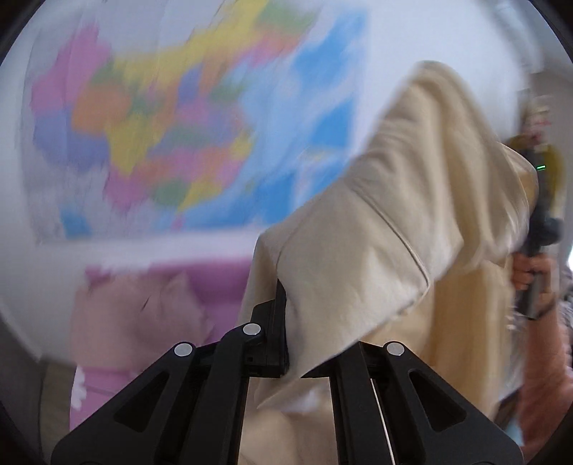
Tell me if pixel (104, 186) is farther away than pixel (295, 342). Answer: yes
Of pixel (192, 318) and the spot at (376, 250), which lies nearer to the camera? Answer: spot at (376, 250)
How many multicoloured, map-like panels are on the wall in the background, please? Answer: There is one multicoloured panel on the wall.
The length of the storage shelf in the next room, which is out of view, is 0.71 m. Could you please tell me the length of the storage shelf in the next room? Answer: The storage shelf in the next room is 0.71 m long.
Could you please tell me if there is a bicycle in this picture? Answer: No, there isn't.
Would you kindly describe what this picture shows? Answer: A crumpled cream cloth-like item is in front of the camera above dark gripper parts, with a blurry room and a colourful map-like panel on the wall behind.
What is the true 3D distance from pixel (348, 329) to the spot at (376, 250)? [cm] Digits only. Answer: 3.2
